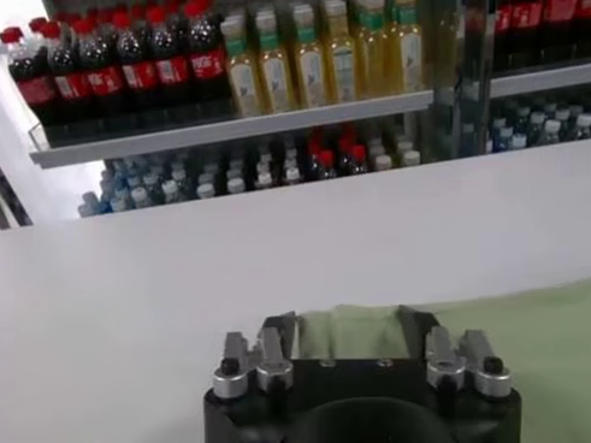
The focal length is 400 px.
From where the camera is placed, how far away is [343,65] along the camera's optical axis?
840 mm

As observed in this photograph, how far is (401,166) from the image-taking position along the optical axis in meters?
0.97

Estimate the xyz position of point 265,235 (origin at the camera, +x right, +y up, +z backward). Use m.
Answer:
(-0.025, -0.012, -0.336)

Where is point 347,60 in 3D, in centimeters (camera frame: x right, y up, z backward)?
(11.0, 33.9, -83.7)

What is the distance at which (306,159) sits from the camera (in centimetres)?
101.8

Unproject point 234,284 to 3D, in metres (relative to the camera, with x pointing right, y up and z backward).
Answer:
(-0.044, -0.045, -0.289)

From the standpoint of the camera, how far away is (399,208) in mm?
336

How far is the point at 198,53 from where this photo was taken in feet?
2.71

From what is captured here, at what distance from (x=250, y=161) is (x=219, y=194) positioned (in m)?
0.15

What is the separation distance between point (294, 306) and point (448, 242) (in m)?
0.12

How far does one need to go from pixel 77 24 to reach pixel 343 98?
0.56 meters

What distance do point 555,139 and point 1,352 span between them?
3.560ft

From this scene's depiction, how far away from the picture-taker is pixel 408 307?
0.776ft

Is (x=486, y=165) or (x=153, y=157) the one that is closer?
(x=486, y=165)

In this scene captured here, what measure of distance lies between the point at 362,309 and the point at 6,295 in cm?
28.0

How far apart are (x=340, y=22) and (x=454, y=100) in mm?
283

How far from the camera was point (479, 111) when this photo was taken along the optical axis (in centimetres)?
75.9

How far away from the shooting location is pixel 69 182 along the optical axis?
5.265ft

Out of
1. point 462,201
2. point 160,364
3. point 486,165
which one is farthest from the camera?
point 486,165

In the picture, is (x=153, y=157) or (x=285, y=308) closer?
(x=285, y=308)

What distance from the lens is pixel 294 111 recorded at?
34.74 inches

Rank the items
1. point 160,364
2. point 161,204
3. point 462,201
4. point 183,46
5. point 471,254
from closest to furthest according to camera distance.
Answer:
point 160,364 → point 471,254 → point 462,201 → point 183,46 → point 161,204
